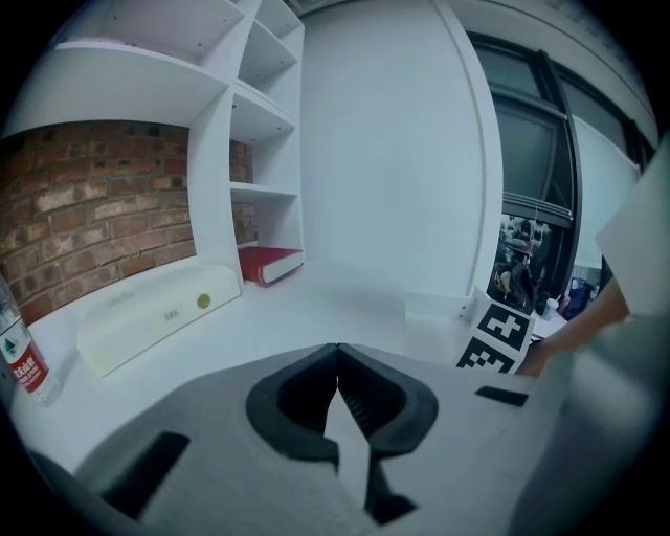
- Need depth of the point at (254, 159) from the camera.
- about 53.9cm
- depth of the red book at (266, 262)
- about 38.3cm
- If you measured from the camera, would the point at (476, 288) or the point at (198, 190) be closer?
- the point at (198, 190)
- Which of the point at (280, 128) or the point at (388, 369) is the shorter distance from the camera?
- the point at (388, 369)
- How much larger is the depth of the point at (331, 269) than that of the point at (273, 364)?
- about 43.2cm
- What's the spatial distance between the point at (476, 288) and the red book at (266, 262)?
- about 62.1cm
- How far is the point at (273, 364) from the point at (198, 190)?
- about 49.2cm
